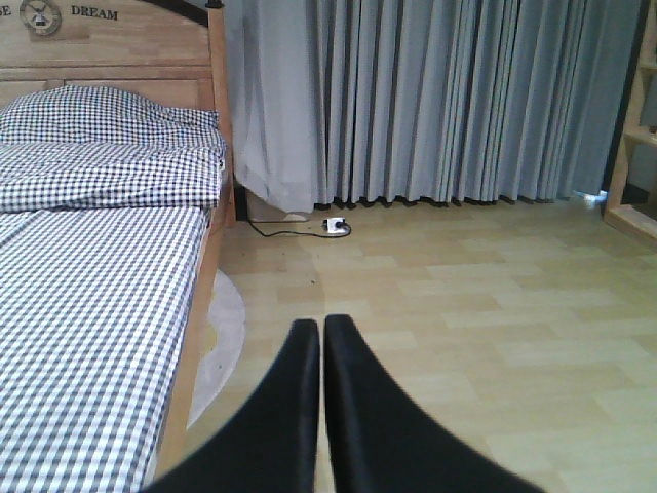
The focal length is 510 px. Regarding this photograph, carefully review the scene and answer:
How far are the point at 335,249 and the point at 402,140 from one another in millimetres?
789

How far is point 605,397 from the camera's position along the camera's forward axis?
4.436 ft

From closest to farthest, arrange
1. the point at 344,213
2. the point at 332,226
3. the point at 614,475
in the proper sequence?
the point at 614,475
the point at 332,226
the point at 344,213

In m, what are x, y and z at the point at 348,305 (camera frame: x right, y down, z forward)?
(0.107, 0.282, 1.762)

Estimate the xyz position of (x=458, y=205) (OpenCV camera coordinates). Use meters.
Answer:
(0.808, -0.107, 2.925)

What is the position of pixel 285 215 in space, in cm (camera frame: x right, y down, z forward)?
(-16.6, -4.9, 265.3)

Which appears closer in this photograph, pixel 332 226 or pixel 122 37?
pixel 122 37

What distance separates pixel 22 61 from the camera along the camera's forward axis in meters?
2.20

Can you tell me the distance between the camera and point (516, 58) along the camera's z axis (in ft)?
8.71

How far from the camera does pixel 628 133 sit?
8.405ft

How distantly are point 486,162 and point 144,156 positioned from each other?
6.211 ft

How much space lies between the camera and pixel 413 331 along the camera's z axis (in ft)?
5.32

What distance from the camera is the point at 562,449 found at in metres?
1.19

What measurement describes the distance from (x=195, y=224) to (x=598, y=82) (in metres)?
2.40

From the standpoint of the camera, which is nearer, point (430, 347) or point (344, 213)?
point (430, 347)

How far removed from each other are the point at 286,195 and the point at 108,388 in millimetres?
1860

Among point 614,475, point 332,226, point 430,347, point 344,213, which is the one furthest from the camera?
point 344,213

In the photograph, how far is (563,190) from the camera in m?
2.97

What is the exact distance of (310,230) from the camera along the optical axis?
2.57 metres

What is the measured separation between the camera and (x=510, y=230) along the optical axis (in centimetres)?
260.9

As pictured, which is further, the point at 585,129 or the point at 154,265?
the point at 585,129

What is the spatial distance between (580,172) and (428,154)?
0.91 m

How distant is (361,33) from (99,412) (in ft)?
7.27
